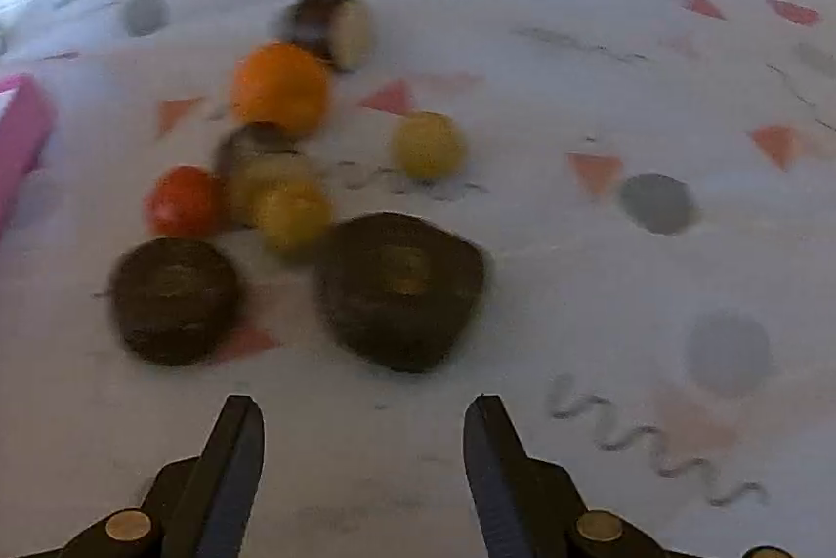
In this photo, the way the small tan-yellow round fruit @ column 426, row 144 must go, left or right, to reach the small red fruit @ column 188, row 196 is left.
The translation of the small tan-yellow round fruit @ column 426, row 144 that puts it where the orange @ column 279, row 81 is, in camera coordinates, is 5.4 centimeters to the left, 2.8 centimeters up and 1.7 centimeters forward.
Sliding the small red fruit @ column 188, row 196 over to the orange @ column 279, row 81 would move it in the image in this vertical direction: up.
